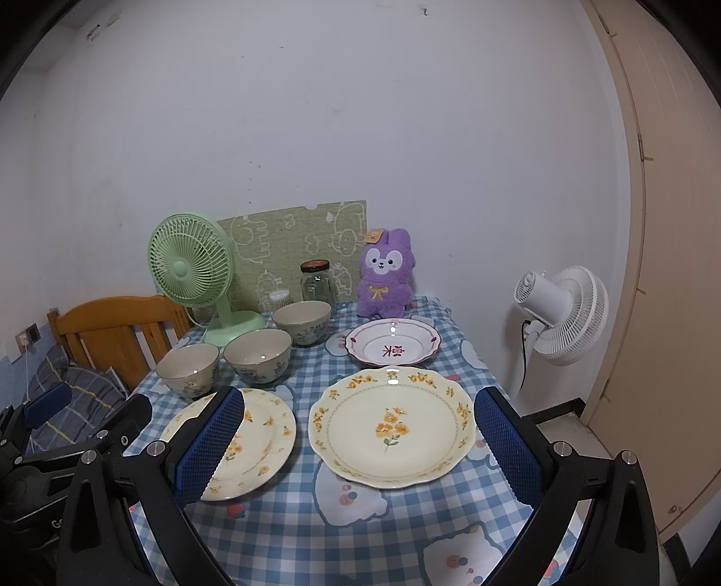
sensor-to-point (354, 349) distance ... 50.6 cm
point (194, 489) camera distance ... 6.3 cm
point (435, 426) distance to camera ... 33.5 cm
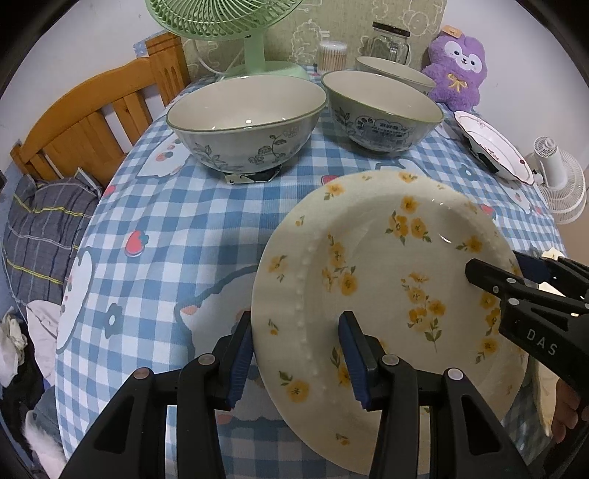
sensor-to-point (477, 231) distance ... 13.6 cm
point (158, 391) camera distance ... 6.2 cm
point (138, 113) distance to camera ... 39.0 cm
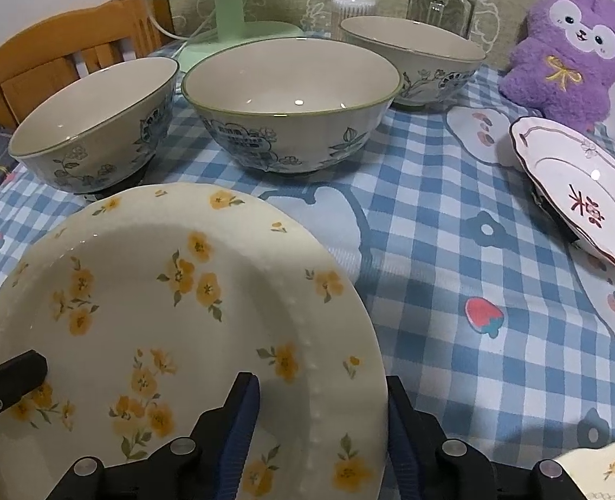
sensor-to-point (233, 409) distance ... 8.7 cm
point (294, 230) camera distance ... 13.9 cm
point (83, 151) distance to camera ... 14.6 cm
